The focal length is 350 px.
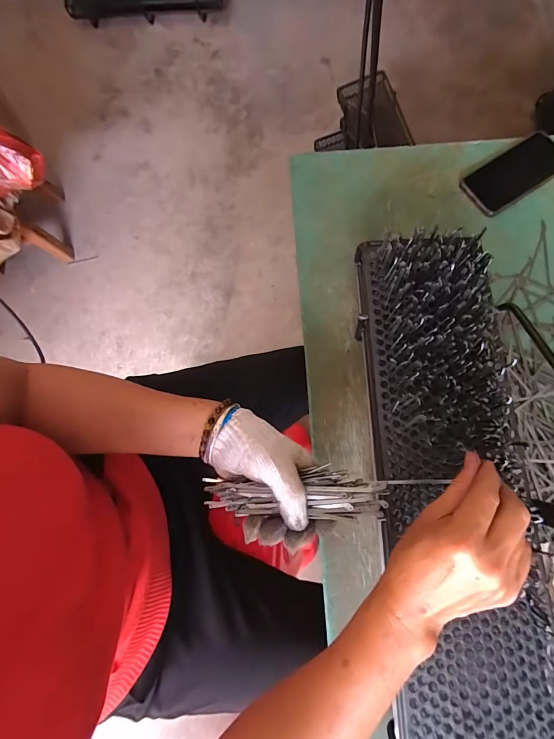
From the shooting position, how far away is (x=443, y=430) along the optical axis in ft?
1.091

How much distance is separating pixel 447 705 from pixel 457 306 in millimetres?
359

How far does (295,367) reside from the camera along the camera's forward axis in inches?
21.63

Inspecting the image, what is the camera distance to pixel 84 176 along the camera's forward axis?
4.630 feet

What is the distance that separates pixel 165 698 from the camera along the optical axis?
0.418m

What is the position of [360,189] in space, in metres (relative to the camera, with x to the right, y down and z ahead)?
(0.132, -0.266, 0.509)

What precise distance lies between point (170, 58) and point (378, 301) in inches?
70.96

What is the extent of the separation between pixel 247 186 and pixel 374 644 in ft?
4.558

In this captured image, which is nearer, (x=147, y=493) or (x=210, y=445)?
(x=210, y=445)

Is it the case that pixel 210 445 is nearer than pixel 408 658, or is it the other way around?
pixel 408 658

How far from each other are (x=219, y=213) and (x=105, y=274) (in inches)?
17.92

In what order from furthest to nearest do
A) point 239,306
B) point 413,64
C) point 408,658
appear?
1. point 413,64
2. point 239,306
3. point 408,658

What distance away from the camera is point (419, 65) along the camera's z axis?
1.337 m

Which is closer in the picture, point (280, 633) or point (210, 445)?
point (210, 445)

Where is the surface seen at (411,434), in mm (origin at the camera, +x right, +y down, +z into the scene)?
(142, 68, 339)

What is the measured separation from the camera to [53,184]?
140.0cm

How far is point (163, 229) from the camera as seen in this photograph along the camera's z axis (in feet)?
4.383

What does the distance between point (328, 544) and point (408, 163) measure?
0.545 metres

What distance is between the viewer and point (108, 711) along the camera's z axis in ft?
1.269

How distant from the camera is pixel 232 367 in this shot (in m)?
0.564

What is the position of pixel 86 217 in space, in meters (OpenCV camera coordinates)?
(-0.671, -0.551, 1.379)

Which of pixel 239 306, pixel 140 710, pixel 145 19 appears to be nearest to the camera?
pixel 140 710

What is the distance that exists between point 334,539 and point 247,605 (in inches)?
5.92
